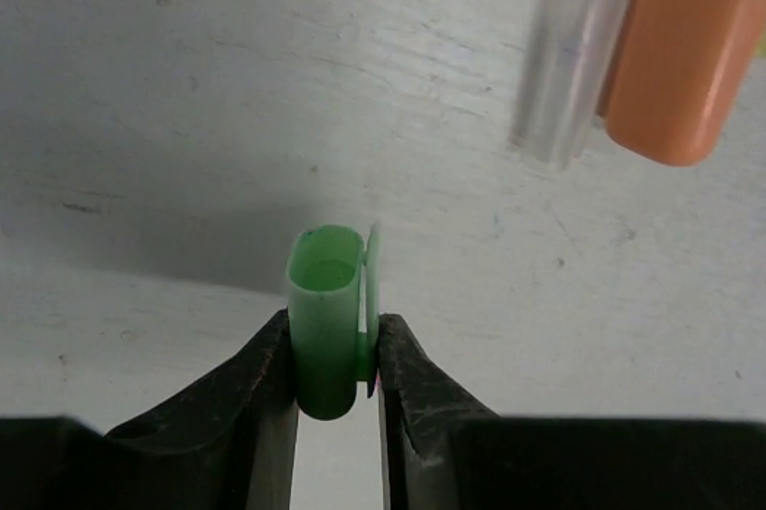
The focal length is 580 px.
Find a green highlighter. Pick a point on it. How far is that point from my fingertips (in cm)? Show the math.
Where the fingertips would meet: pixel (341, 326), depth ~ 14.9 cm
Green highlighter: pixel (335, 354), depth ~ 12.8 cm
Ahead = object depth - fingertip depth = 12.8 - 14.9 = -2.1 cm
Right of the fingertips ~ 0.0 cm
Down from the fingertips ~ 0.4 cm
Straight-line distance = sqrt(ahead**2 + right**2 + down**2) = sqrt((-2.1)**2 + 0.0**2 + 0.4**2) = 2.1 cm
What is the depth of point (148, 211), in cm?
13.5
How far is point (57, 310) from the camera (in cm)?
15.1
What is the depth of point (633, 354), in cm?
20.7
